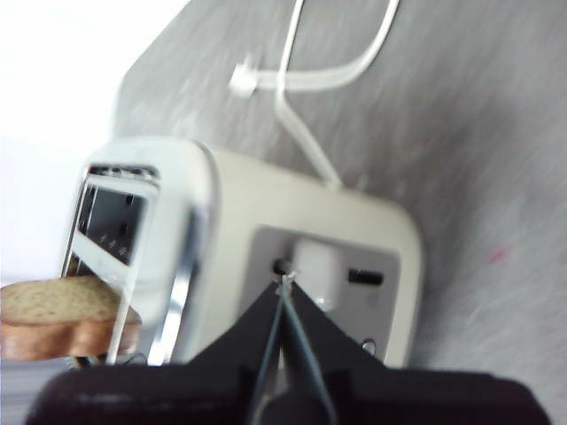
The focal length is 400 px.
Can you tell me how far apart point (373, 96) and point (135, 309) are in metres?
0.259

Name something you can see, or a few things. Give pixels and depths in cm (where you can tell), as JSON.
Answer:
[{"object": "white power cord", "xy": [301, 133]}, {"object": "button", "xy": [314, 266], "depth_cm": 17.6}]

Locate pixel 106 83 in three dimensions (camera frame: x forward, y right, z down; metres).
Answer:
(1.040, -0.476, -0.331)

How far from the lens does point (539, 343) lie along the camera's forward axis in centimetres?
21.5

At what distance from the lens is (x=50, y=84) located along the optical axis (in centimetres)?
95.4

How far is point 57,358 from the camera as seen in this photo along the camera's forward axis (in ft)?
0.683

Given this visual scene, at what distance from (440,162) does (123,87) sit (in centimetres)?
97.4

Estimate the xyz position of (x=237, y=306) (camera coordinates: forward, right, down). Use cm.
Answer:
(17.1, -2.3, 4.1)

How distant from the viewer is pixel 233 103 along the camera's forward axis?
55.2 cm

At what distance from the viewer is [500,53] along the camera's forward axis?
263mm

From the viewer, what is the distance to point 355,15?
0.383 meters

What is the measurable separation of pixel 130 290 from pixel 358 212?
12.6 centimetres

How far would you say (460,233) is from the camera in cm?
26.1

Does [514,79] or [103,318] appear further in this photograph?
[514,79]

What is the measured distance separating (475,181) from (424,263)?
0.064m

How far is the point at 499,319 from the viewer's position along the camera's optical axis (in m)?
0.234

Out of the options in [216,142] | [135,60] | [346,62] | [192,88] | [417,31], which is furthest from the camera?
[135,60]

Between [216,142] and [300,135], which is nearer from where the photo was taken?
[300,135]
